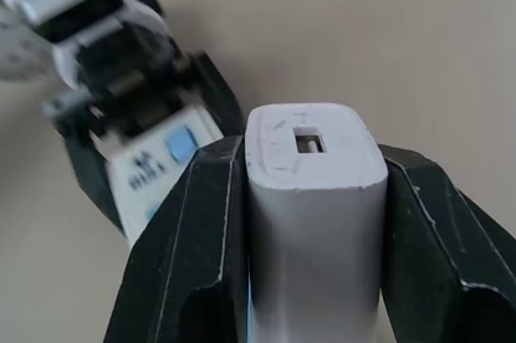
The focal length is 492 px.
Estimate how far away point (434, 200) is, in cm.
6.9
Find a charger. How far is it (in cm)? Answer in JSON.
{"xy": [313, 183], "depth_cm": 7.3}
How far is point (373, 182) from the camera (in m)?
0.07
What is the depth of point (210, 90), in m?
0.25
